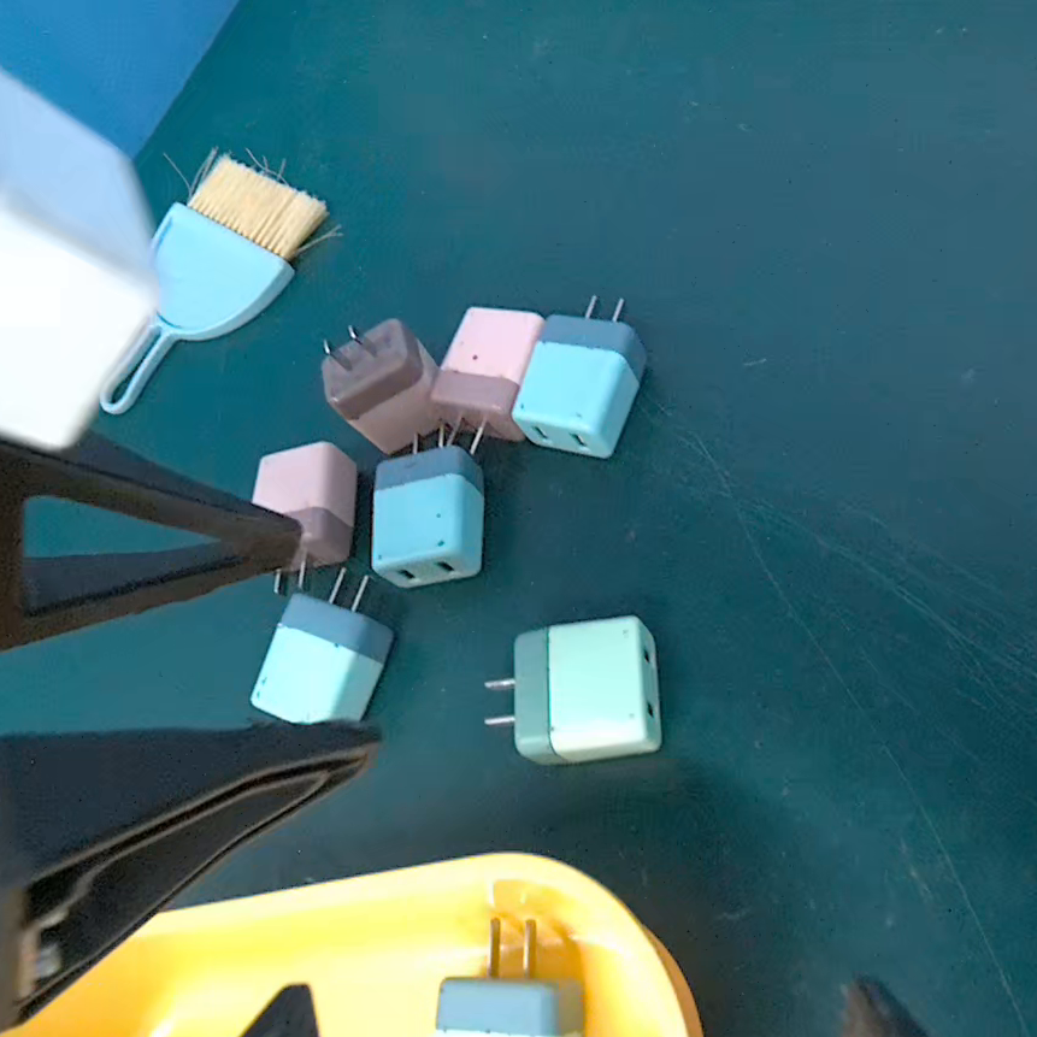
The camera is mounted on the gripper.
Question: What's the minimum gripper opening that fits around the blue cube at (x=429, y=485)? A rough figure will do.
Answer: 4 cm

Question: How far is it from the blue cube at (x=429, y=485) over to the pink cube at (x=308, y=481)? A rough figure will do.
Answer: 6 cm

